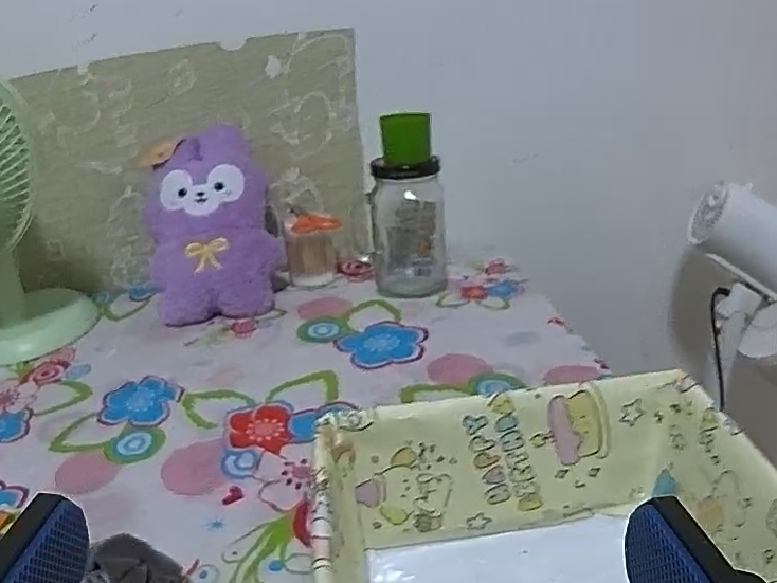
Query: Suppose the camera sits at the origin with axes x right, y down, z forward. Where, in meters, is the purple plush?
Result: (-0.154, -0.104, 0.652)
